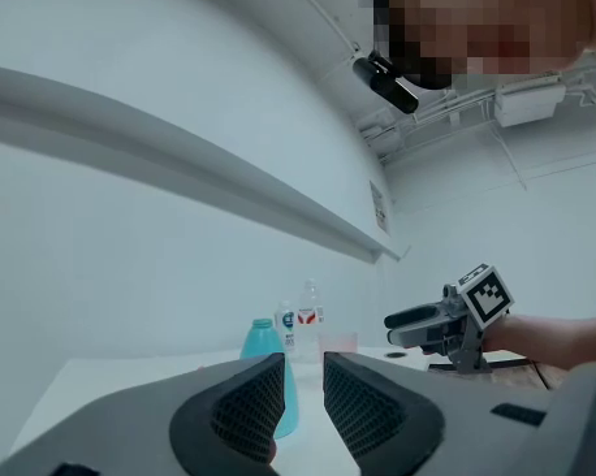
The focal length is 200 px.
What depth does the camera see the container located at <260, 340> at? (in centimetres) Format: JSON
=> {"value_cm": 21.3}
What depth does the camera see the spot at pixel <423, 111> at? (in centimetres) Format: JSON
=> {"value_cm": 212.1}
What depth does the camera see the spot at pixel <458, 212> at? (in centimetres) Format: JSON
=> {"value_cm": 210.3}
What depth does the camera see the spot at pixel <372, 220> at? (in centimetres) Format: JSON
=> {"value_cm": 180.0}
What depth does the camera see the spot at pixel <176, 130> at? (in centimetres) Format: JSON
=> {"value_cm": 58.8}
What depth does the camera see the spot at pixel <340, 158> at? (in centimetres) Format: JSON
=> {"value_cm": 157.5}
